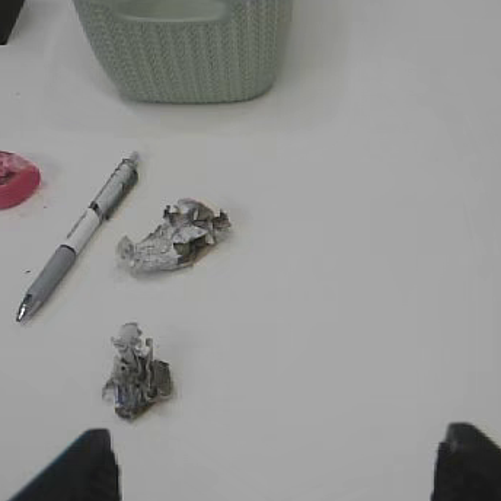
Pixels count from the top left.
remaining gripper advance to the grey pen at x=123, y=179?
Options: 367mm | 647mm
367mm
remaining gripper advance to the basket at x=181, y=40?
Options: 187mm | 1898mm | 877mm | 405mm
405mm
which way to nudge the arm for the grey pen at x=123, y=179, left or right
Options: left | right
left
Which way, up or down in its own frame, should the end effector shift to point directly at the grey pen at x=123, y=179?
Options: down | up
down
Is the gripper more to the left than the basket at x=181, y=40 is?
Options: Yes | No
No
